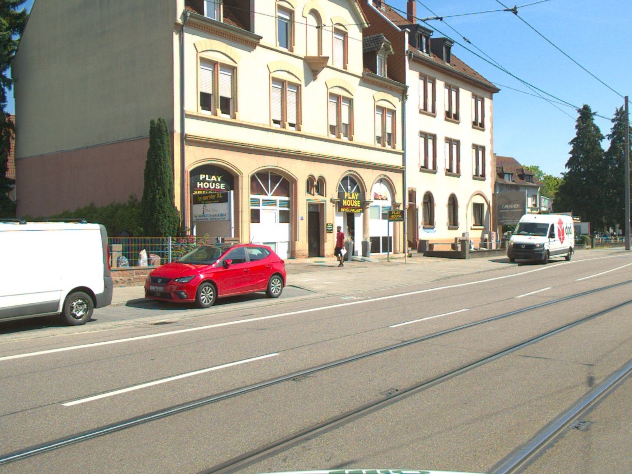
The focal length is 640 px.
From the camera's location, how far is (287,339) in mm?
10205

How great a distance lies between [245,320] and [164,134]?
39.2 ft

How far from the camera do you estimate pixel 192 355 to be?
910 centimetres

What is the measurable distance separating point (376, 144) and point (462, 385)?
2844cm

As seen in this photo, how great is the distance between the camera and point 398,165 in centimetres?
3601

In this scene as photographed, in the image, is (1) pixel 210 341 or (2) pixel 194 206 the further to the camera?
(2) pixel 194 206

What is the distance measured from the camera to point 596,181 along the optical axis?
257 ft

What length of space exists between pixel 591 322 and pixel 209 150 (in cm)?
1762

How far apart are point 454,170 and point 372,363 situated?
35.2 meters

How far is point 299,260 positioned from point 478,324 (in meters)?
18.6

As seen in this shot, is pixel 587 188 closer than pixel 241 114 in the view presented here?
No

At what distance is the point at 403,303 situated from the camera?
15936 millimetres

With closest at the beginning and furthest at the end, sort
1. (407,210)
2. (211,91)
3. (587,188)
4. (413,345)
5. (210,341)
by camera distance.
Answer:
1. (413,345)
2. (210,341)
3. (211,91)
4. (407,210)
5. (587,188)

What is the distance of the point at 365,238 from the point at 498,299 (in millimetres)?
17435

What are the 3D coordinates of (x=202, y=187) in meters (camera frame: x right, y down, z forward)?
(-4.47, -1.87, 25.50)

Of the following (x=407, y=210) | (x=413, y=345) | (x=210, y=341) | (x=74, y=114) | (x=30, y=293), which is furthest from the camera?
(x=407, y=210)

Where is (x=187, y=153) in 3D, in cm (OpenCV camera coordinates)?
(-489, -303, 2463)

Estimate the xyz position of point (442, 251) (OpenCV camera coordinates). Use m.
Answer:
(7.95, 0.85, 39.81)

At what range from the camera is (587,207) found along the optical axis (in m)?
76.0

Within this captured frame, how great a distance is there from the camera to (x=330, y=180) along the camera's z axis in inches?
1229

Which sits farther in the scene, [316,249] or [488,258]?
[488,258]

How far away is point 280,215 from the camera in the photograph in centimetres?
2947

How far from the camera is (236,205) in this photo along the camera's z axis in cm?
2672
